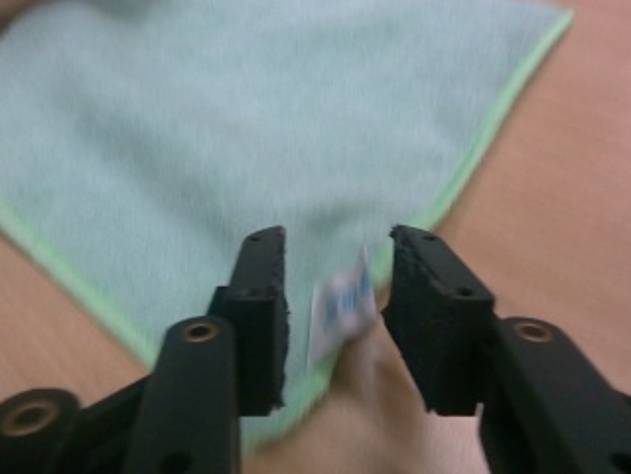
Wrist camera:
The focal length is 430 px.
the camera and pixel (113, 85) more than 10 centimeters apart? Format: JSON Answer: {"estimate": true}
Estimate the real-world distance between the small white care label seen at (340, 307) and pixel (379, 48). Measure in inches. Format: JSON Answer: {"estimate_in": 5.6}
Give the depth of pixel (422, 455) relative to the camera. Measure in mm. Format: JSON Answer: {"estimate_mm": 105}
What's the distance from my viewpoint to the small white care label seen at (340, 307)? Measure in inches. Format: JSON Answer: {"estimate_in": 4.6}
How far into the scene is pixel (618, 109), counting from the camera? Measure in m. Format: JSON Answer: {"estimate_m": 0.170}
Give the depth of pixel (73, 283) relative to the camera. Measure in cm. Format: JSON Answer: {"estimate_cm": 14.2}
